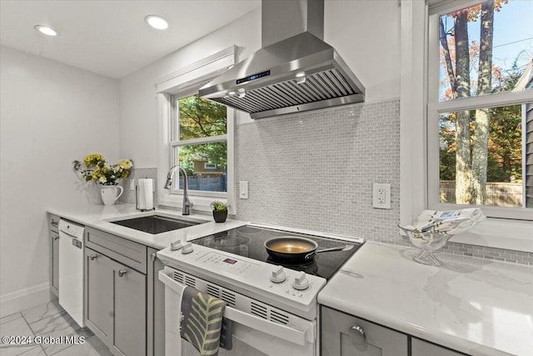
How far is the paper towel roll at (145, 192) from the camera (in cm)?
227.3
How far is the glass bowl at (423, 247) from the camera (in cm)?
99.3
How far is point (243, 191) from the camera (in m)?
1.808
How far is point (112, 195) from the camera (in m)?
2.664
